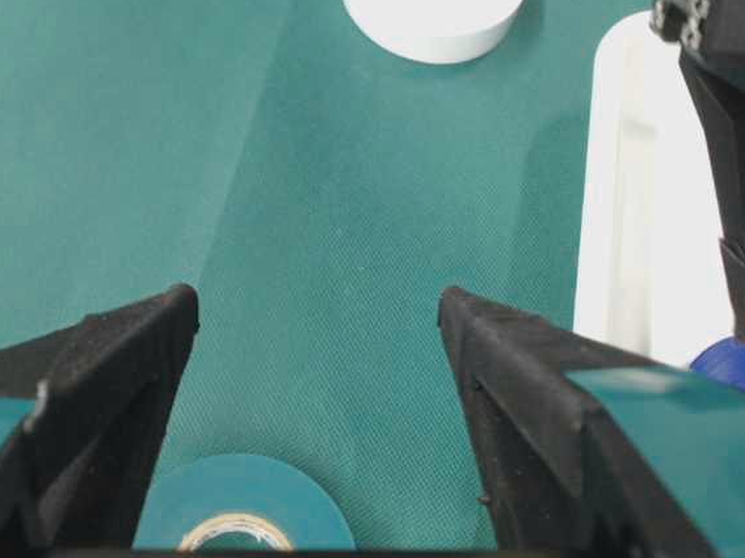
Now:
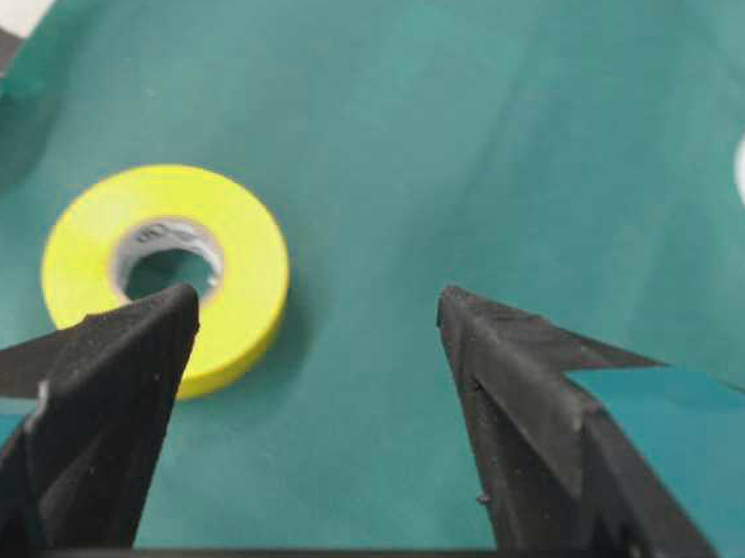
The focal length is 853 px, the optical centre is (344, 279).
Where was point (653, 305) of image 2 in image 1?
[269, 118]
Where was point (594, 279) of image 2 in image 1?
[213, 106]
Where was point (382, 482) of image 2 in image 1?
[30, 317]
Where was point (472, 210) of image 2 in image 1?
[93, 67]
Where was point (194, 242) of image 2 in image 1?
out of view
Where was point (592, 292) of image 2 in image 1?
[212, 118]
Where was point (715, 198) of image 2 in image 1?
[319, 16]
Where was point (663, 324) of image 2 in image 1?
[278, 132]
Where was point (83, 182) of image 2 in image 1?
out of view
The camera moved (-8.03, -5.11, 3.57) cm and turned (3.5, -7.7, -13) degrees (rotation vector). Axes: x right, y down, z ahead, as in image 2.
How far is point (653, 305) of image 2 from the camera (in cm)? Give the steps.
In image 1: (269, 118)
Lens distortion: small
With the camera's turn undone = (269, 118) rotated by (-3.5, 7.7, 13) degrees = (415, 171)
Parallax in x = 415 - 653 = -238 px
Pixels from centre = 415 - 344 = 71 px
Depth = (focal length * move right - pixels from centre * move ahead) / parallax = (853 * (-8.03) - 71 * 3.57) / (-238) = (-6849.59 - 253.47) / (-238) = -7103.06 / (-238) = 29.8 cm
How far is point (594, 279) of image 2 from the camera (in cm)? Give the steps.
In image 1: (213, 106)
Lens distortion: small
With the camera's turn undone = (213, 106) rotated by (-3.5, 7.7, 13) degrees = (364, 149)
Parallax in x = 364 - 594 = -230 px
Pixels from centre = 364 - 344 = 20 px
Depth = (focal length * move right - pixels from centre * move ahead) / parallax = (853 * (-8.03) - 20 * 3.57) / (-230) = (-6849.59 - 71.4) / (-230) = -6920.99 / (-230) = 30.1 cm
